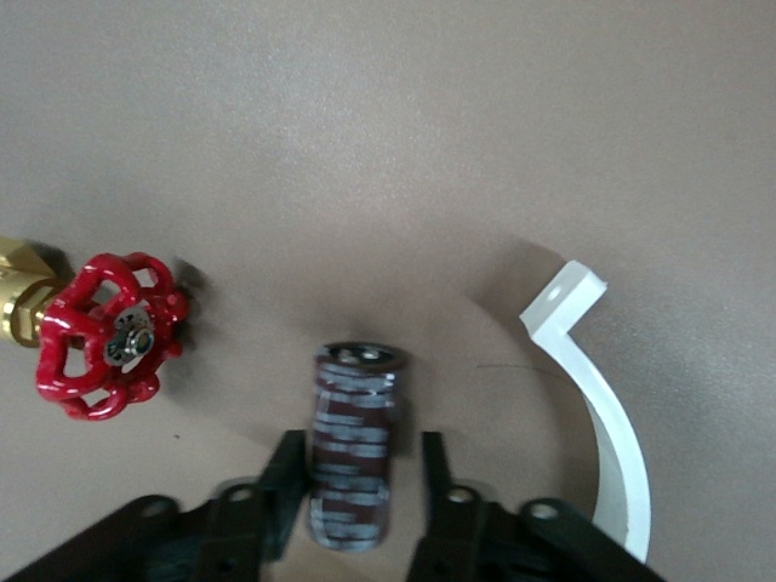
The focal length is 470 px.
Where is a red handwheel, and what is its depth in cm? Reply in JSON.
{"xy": [123, 334], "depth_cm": 13.5}
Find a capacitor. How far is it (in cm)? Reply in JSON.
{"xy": [359, 375], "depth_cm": 13.6}
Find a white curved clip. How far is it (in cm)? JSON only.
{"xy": [623, 512], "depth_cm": 14.5}
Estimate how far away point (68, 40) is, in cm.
15.4
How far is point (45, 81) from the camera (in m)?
0.157
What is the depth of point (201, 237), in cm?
16.2
